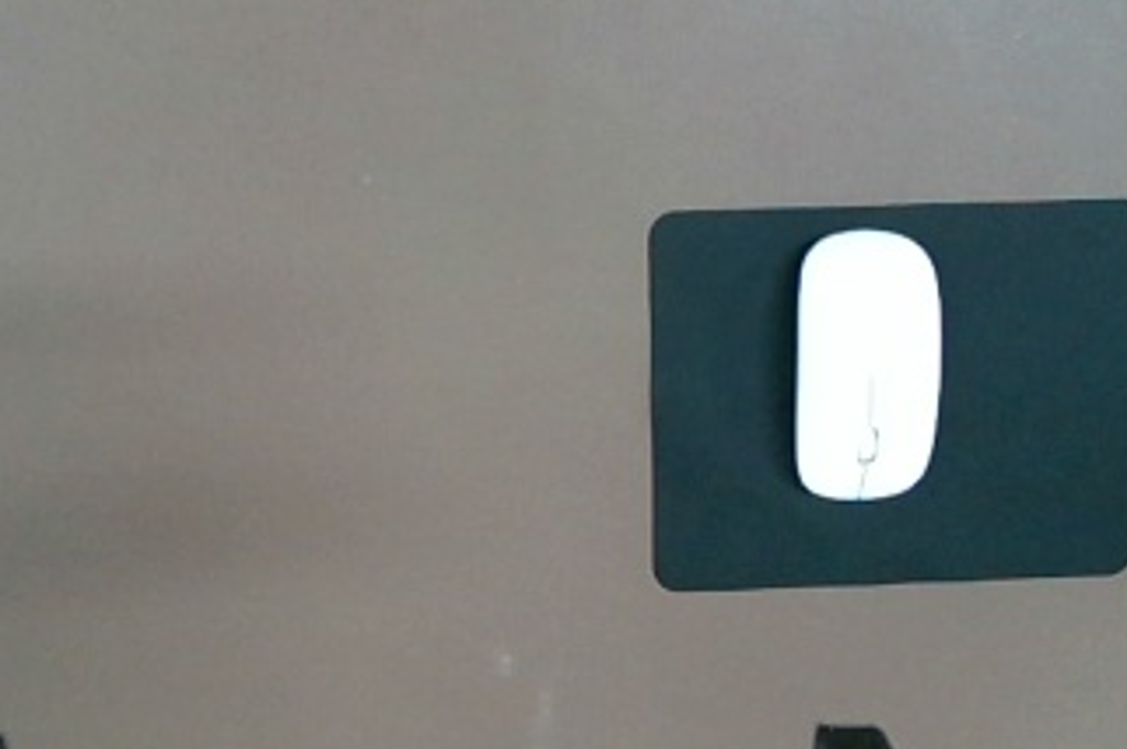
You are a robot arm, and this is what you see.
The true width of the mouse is 2.3 inches.
